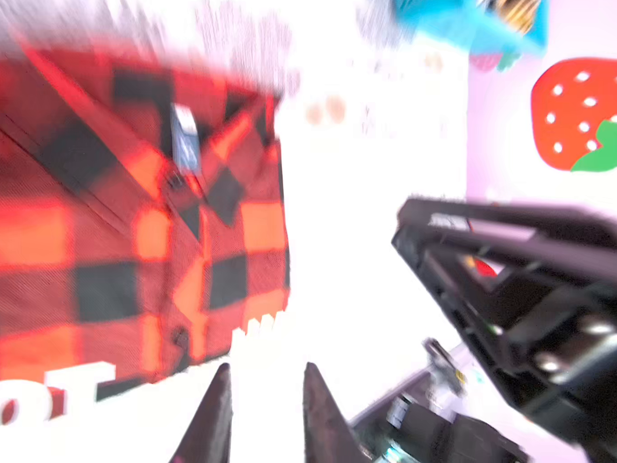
To place the teal basket located at (436, 5) at the shirt located at (111, 259), the robot would have to move it horizontally to the left in the image.
The way the shirt located at (111, 259) must go, vertically in the frame, to land at the teal basket located at (436, 5) is up.
Pushing the teal basket located at (436, 5) to the shirt located at (111, 259) moves it, in depth from the camera, closer
